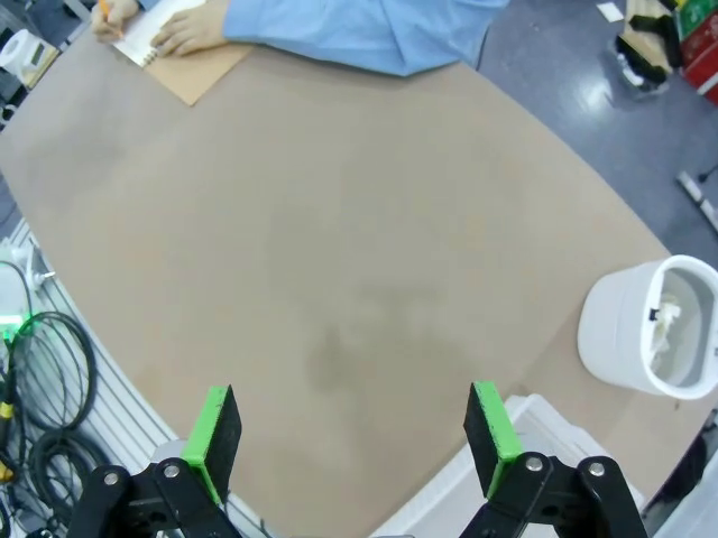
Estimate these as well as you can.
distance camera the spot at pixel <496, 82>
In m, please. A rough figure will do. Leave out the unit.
1.40
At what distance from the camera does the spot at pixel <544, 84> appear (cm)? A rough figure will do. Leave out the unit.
139
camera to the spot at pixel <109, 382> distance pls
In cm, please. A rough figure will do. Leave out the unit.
60
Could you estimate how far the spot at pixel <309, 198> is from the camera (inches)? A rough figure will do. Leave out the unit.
18
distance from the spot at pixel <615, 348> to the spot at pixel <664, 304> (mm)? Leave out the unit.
77
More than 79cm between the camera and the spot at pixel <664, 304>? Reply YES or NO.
NO.
